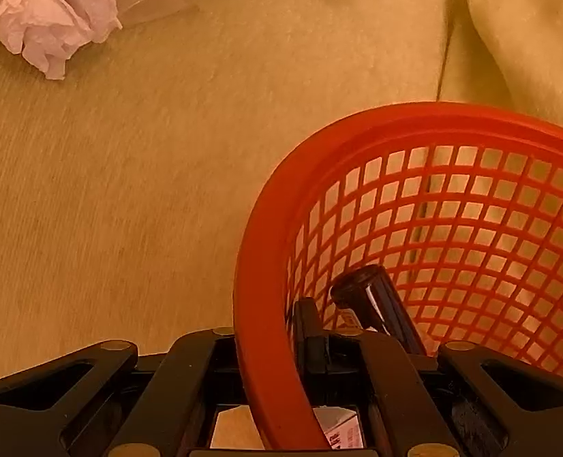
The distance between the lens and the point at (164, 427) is 64 mm.
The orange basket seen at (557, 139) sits 164 mm from the camera.
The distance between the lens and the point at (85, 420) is 66 mm.
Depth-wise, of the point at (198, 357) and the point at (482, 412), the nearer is the point at (482, 412).
